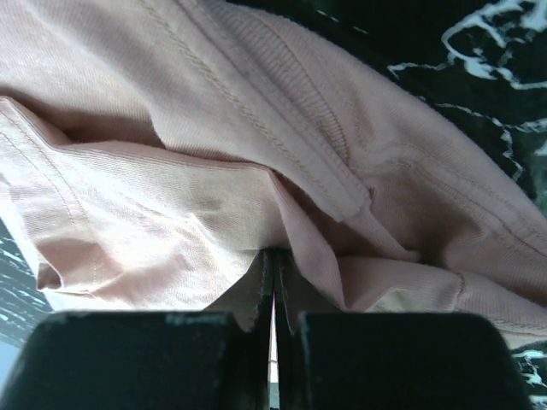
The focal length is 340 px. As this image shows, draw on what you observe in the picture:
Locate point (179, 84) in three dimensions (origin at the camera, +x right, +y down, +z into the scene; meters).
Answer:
(-0.027, -0.034, 0.092)

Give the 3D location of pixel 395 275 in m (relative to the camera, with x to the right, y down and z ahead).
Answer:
(0.040, 0.023, 0.114)

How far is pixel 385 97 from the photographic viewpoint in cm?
8.5

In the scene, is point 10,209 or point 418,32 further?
point 10,209

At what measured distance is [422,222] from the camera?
0.11m

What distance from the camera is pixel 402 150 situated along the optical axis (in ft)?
0.31

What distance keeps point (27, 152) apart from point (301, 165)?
0.363ft

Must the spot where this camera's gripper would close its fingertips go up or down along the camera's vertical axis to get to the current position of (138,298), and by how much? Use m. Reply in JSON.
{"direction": "down", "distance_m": 0.027}

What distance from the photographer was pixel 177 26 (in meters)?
0.08

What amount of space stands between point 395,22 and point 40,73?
0.359 ft

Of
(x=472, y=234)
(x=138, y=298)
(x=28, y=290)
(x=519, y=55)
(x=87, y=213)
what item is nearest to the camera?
(x=519, y=55)

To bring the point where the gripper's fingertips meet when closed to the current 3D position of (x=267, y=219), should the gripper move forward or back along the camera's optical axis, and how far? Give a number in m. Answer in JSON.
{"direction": "back", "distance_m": 0.033}

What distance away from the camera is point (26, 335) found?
20.89 inches

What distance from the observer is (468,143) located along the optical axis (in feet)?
0.30

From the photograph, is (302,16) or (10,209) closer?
(302,16)

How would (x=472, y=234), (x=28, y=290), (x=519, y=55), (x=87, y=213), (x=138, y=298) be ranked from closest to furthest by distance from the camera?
(x=519, y=55)
(x=472, y=234)
(x=87, y=213)
(x=138, y=298)
(x=28, y=290)

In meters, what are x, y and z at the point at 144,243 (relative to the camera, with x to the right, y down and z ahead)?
(-0.061, 0.016, 0.153)

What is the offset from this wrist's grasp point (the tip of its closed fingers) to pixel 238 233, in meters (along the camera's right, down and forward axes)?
(-0.012, -0.010, -0.027)

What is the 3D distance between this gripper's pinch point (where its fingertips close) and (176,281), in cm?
5.0

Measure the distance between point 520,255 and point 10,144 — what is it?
19.0 cm

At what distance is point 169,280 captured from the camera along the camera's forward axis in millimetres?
162

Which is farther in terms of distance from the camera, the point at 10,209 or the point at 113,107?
the point at 10,209

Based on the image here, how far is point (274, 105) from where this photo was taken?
0.293ft

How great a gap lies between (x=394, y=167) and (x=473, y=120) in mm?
24

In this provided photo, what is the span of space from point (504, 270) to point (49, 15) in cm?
15.9

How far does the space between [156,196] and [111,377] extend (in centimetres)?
9.3

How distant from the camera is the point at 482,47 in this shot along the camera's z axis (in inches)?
2.96
